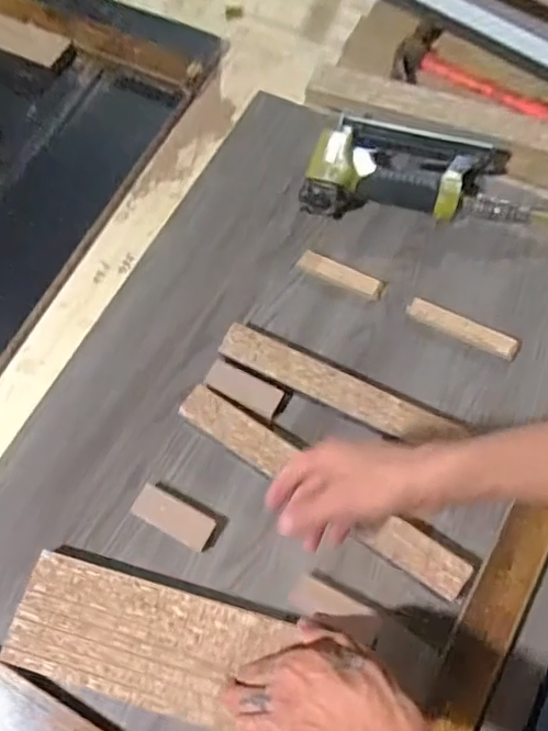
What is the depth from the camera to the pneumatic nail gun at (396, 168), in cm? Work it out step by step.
Edges: (299, 200), (519, 208)
Real size parallel to the image plane ≈ 24.6 cm
Size in pixels = √((519 − 299)² + (208 − 200)²) = 220 px
Focal length ≈ 640 px
Depth = focal length × real size ÷ size in pixels = 640 × 24.6 ÷ 220 = 71.6 cm
